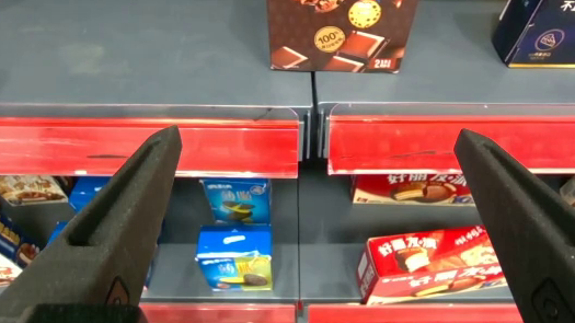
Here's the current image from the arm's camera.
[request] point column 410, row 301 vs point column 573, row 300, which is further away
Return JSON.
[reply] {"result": "point column 410, row 301"}
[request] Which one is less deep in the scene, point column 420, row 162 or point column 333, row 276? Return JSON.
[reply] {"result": "point column 420, row 162"}
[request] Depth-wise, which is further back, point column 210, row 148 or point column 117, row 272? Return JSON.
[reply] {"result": "point column 210, row 148"}
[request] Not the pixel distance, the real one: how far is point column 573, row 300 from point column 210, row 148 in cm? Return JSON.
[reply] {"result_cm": 19.1}
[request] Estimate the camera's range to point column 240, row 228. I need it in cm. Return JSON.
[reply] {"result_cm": 47.2}
